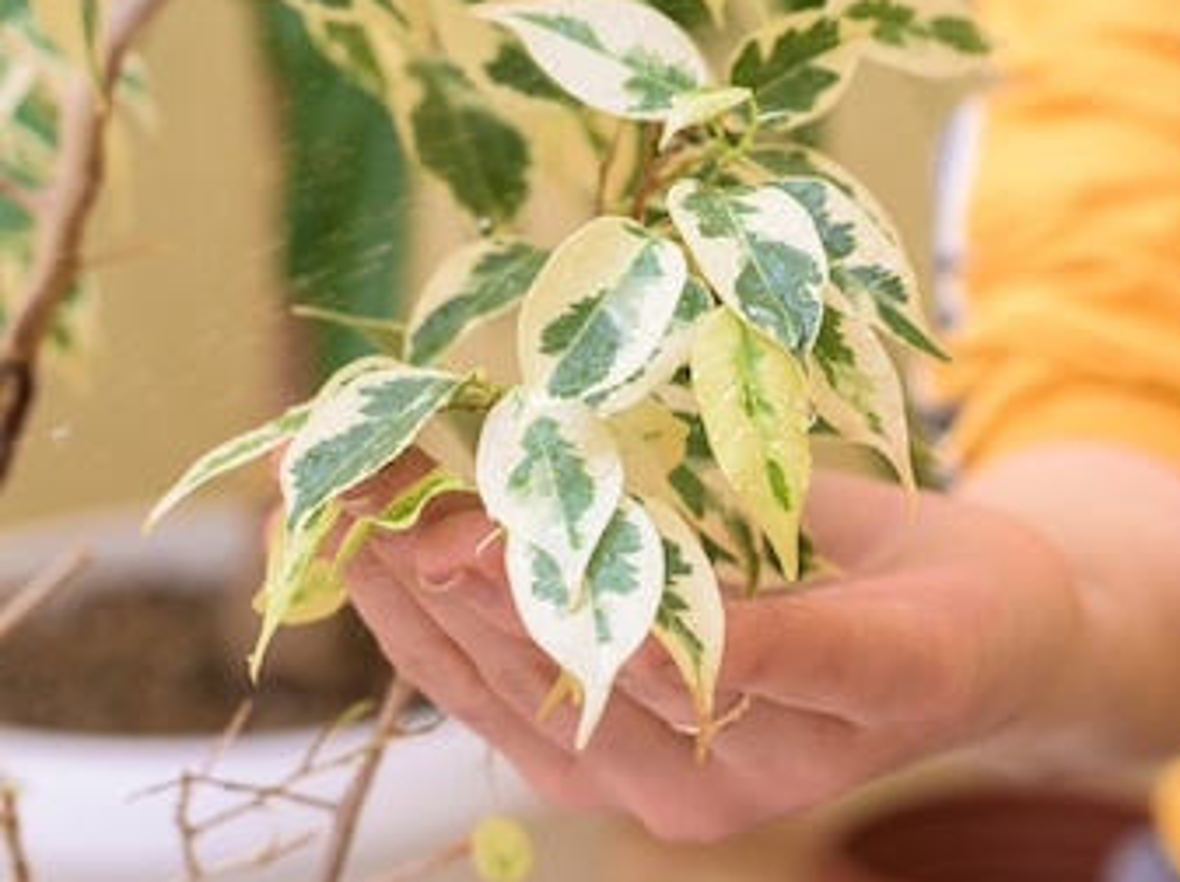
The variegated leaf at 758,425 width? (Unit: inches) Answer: 0.8 inches
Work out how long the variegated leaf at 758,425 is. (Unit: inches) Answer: 2.0 inches
